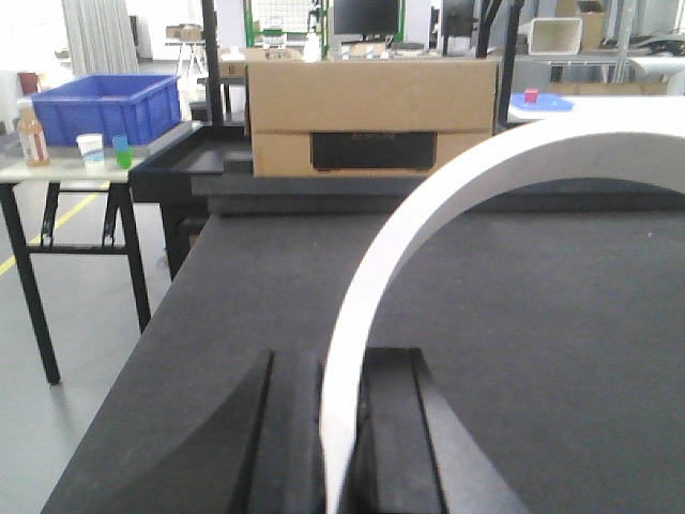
> What is the depth value of the PVC pipe seen at <428, 209>?
It's about 11.3 cm away.
> From the camera, how far is the cardboard box seen at <369, 112>?
About 99.6 cm from the camera.
> distance the cardboard box seen at <369, 112> and the side table seen at <54, 165>
approx 101.7 cm
> Please tell me the depth of the side table seen at <54, 165> as seen from the camera.
Estimated at 153.2 cm.
> How far does the spot at <167, 193> lie from the point of view of this shot?
Somewhere near 144.9 cm.
